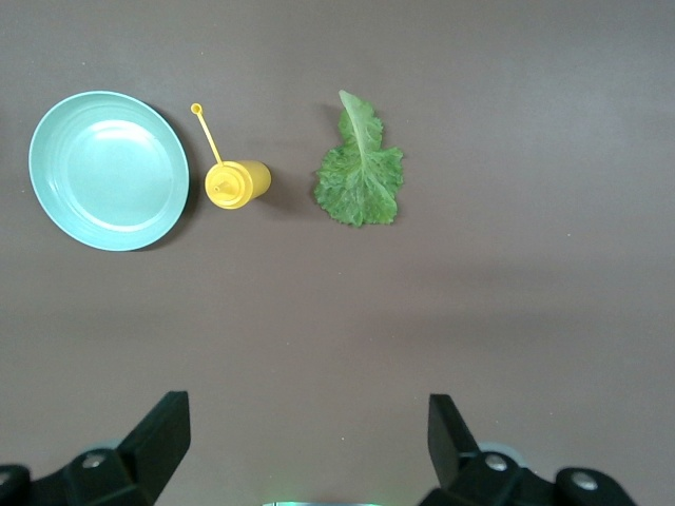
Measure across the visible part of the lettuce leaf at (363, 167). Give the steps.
Physical size ≈ 13.9 cm
Endpoints: (347, 224), (378, 118)
Size in pixels = √((378 − 347)² + (224 − 118)²) = 110 px
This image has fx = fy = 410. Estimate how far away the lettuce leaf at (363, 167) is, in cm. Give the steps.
Distance from the camera = focal length × physical size ÷ size in pixels = 410 × 13.9 ÷ 110 = 51.8 cm
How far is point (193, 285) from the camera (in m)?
0.568
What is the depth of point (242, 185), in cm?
39.4
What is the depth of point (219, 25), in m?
0.497
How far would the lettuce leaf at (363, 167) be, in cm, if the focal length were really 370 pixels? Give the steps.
Distance from the camera = focal length × physical size ÷ size in pixels = 370 × 13.9 ÷ 110 = 46.8 cm
